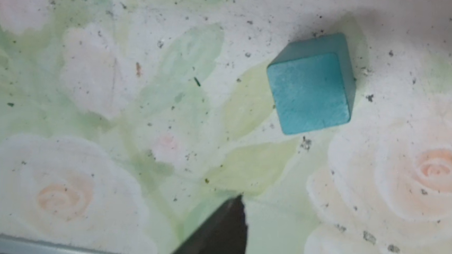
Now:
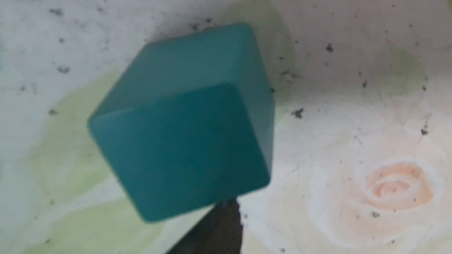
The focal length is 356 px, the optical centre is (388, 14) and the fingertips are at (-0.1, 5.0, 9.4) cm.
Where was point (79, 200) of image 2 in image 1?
[241, 140]
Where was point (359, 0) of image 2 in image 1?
[410, 22]
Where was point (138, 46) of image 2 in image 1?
[284, 44]
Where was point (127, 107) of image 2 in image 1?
[285, 62]
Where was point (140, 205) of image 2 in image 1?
[283, 121]
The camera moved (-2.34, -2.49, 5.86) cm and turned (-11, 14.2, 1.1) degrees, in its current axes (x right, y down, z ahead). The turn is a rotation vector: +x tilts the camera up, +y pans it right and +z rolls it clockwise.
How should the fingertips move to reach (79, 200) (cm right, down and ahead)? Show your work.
Same point in image 1: (241, 140)
Lens distortion: small
Without the rotation = (241, 140) rotated by (11, -14.2, -1.1) degrees = (137, 83)
Shift in y = 83 - 200 = -117 px
Pixels from centre = 83 - 14 = 69 px
Depth = (focal length × move down - pixels from centre × move ahead) / shift = (356 × (-2.49) - 69 × 5.86) / (-117) = (-886.44 - 404.34) / (-117) = -1290.78 / (-117) = 11.0 cm
Right of the camera ≈ -9.6 cm
Down from the camera ≈ 5.4 cm
Offset = (right, down, depth) - fingertips = (-9.6, 5.4, 11.0) - (-0.1, 5.0, 9.4) = (-9.5, 0.4, 1.6) cm
Between the fingers? no
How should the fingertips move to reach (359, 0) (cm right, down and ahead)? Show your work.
Same point in image 1: (410, 22)
Lens distortion: small
Without the rotation = (410, 22) rotated by (11, -14.2, -1.1) degrees = (320, -47)
Shift in y = -47 - 0 = -47 px
Pixels from centre = -47 - 14 = -61 px
Depth = (focal length × move down - pixels from centre × move ahead) / shift = (356 × (-2.49) - (-61) × 5.86) / (-47) = (-886.44 - (-357.46)) / (-47) = -528.98 / (-47) = 11.3 cm
Right of the camera = (x - centre x) × depth / focal length = (359 - 388) × 11.3 / 356 = -0.9 cm
Down from the camera = (y - centre y) × depth / focal length = (0 - 14) × 11.3 / 356 = -0.4 cm
Offset = (right, down, depth) - fingertips = (-0.9, -0.4, 11.3) - (-0.1, 5.0, 9.4) = (-0.8, -5.4, 1.9) cm
Between the fingers? no
